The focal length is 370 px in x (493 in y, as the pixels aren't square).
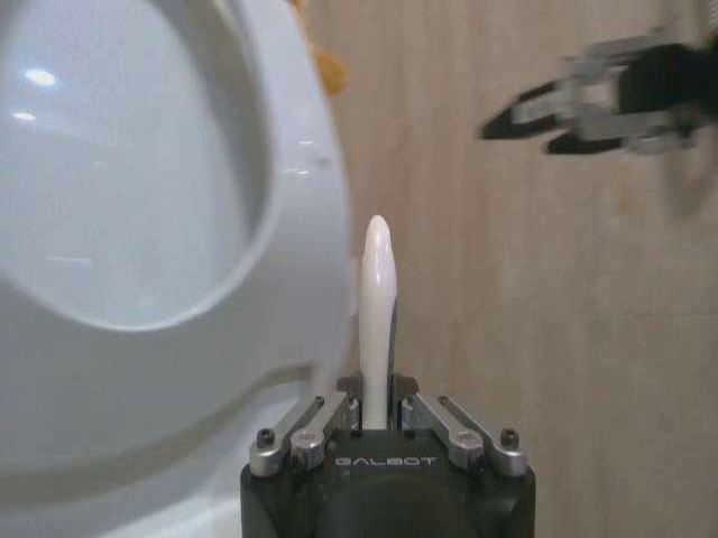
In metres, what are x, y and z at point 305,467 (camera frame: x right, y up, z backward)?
(-0.018, -0.047, -0.116)

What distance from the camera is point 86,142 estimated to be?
0.28 meters

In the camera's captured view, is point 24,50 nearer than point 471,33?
Yes

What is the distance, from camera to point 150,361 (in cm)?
23.2

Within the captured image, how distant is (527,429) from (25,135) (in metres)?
0.61

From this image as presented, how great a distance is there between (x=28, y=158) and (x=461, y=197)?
55.7 cm

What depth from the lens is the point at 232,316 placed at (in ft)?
0.88

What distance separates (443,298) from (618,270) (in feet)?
0.85

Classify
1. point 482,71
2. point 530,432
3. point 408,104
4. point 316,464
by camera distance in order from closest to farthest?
point 316,464 < point 530,432 < point 482,71 < point 408,104

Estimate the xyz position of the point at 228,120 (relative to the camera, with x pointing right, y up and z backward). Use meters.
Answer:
(-0.129, 0.111, -0.349)

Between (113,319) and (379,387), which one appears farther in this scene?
(113,319)

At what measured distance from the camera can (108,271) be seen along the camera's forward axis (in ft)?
0.90

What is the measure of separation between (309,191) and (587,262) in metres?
0.41

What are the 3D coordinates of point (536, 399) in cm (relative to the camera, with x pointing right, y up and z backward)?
(25.9, -14.1, -53.5)

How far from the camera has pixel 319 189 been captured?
12.97 inches

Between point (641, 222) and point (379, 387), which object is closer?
point (379, 387)

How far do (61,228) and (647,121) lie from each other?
383 mm

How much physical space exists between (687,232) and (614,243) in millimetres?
74

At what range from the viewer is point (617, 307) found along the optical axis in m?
0.48

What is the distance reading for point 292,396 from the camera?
1.143ft

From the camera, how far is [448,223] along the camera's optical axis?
0.65 meters

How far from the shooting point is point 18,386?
0.19 meters

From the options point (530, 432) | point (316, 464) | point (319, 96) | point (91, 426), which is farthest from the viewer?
point (530, 432)
